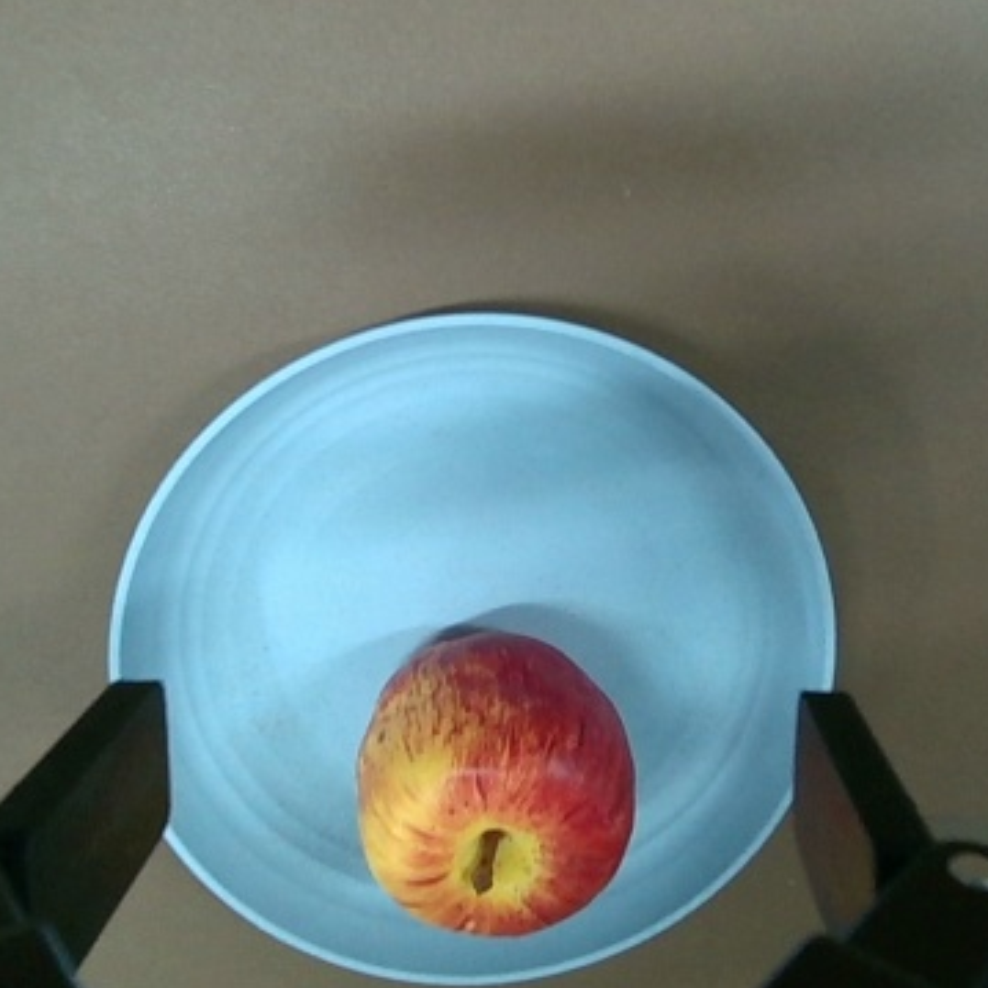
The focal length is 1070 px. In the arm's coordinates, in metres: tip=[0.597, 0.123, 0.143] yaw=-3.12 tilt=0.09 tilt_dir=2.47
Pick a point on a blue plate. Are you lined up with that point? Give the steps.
Blue plate: pixel (521, 474)
Spot straight below the gripper: (478, 497)
Error right in the picture ≈ 0.012 m
Error up in the picture ≈ 0.006 m
Picture right, in the arm's axes = (cos(yaw), sin(yaw)) = (cos(-3.12), sin(-3.12)) = (-1.000, -0.022)
Picture up, in the arm's axes = (-sin(yaw), cos(yaw)) = (0.022, -1.000)
Move = error right × picture right + error up × picture up = 0.012 × (-1.000, -0.022) + 0.006 × (0.022, -1.000) = (-0.012, -0.006) m
Goal = tip + move = (0.597, 0.123) + (-0.012, -0.006) = (0.585, 0.117) m
Distance to move = √((-0.012)² + (-0.006)²) = 0.013 m
Lined up (within 0.02 m)? 0.013 < 0.02, so yes
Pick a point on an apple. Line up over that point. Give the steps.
Apple: pixel (496, 763)
Spot straight below the gripper: (478, 497)
Error right in the picture ≈ 0.002 m
Error up in the picture ≈ -0.051 m
Picture right, in the arm's axes = (cos(yaw), sin(yaw)) = (cos(-3.12), sin(-3.12)) = (-1.000, -0.022)
Picture up, in the arm's axes = (-sin(yaw), cos(yaw)) = (0.022, -1.000)
Move = error right × picture right + error up × picture up = 0.002 × (-1.000, -0.022) + (-0.051) × (0.022, -1.000) = (-0.003, 0.051) m
Goal = tip + move = (0.597, 0.123) + (-0.003, 0.051) = (0.594, 0.174) m
Distance to move = √((-0.003)² + 0.051²) = 0.051 m
Lined up to begin with (within 0.02 m)? 0.051 ≥ 0.02, so no
